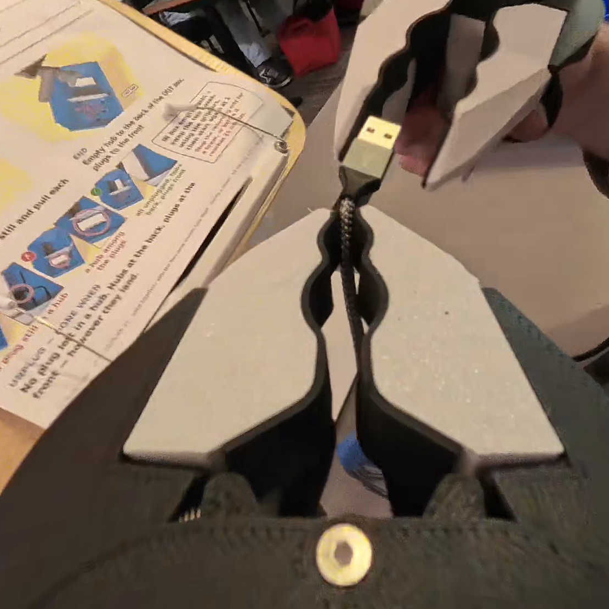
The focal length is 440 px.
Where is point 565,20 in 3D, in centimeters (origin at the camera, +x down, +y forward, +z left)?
(-11.1, 15.1, -10.2)

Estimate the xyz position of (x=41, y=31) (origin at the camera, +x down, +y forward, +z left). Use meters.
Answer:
(-0.207, 0.329, 0.196)

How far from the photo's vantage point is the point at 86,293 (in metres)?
0.270

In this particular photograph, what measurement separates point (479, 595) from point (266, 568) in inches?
0.89

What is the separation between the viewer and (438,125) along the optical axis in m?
0.206

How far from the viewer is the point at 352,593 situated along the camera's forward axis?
50 millimetres

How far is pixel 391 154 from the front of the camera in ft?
0.440

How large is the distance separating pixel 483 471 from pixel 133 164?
1.027ft

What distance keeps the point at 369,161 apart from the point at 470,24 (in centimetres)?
11.0

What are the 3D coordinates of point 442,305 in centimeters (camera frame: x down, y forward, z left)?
(0.0, 8.8, -2.8)

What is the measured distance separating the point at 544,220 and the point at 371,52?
0.330 meters

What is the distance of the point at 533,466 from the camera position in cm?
6.2

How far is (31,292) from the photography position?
264 mm

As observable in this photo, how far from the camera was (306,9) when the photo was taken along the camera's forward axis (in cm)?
254.2

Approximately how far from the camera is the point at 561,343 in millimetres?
333

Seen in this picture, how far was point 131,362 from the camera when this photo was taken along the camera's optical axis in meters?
0.082
